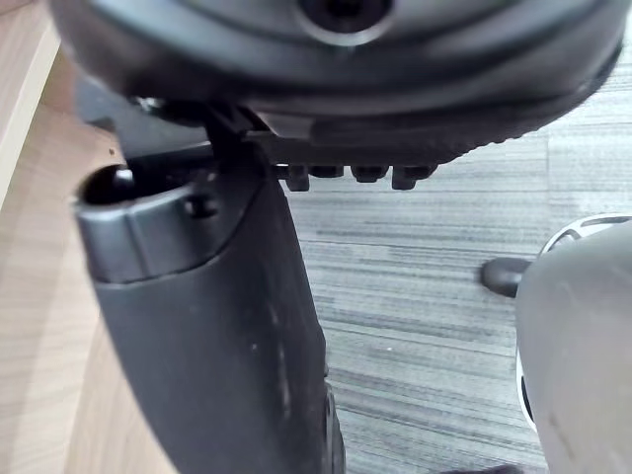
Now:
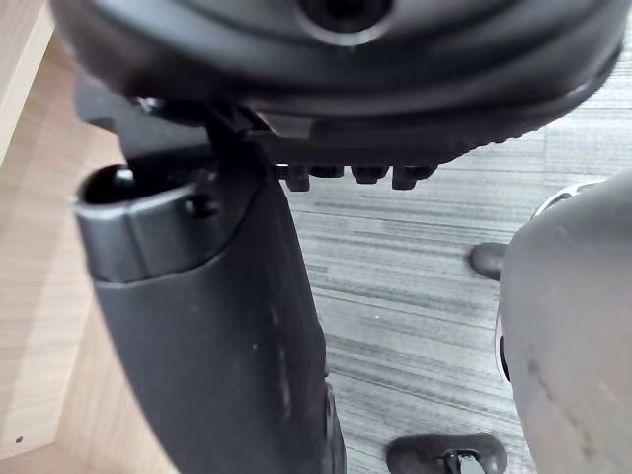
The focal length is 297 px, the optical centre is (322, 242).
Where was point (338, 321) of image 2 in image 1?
[348, 355]
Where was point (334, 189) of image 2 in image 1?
[336, 216]
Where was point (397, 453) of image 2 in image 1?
out of view
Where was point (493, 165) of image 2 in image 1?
[496, 186]
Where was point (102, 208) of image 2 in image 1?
on the gripper
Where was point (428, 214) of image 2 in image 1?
[433, 239]
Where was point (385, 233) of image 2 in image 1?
[392, 260]
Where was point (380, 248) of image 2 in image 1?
[387, 276]
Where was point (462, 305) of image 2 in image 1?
[477, 333]
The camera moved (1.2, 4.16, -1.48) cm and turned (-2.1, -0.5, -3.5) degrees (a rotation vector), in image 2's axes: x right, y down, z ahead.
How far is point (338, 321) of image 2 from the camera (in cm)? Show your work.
Same point in image 1: (348, 355)
Lens distortion: small
Without the rotation = (348, 355) rotated by (2.1, 0.5, 3.5) degrees = (344, 344)
Shift in y = 344 - 321 = 23 px
Pixels from centre = 344 - 242 = 102 px
Depth = (focal length * move down - pixels from centre * move ahead) / shift = (297 * 4.16 - 102 * (-1.48)) / 23 = (1235.52 - (-150.96)) / 23 = 1386.48 / 23 = 60.3 cm
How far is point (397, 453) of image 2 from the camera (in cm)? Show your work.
Same point in image 1: out of view, so can't triangulate
Depth by eye ≈ 52.1 cm
